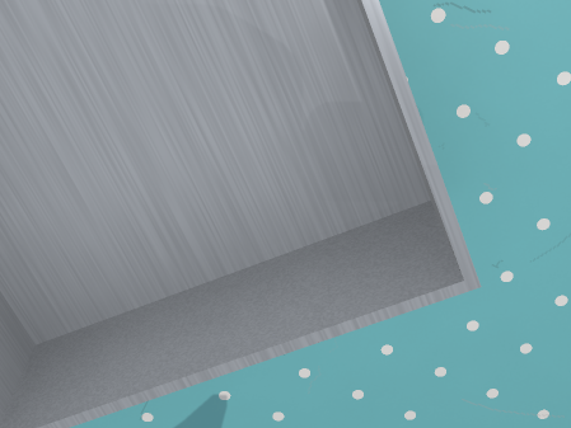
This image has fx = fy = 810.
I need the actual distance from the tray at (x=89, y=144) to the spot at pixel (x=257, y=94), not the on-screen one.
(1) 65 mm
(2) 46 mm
2
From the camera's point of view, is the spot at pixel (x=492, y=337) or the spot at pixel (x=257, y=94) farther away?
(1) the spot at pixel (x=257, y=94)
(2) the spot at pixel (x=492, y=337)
2
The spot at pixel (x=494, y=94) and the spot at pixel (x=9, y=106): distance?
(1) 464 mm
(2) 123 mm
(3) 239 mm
2
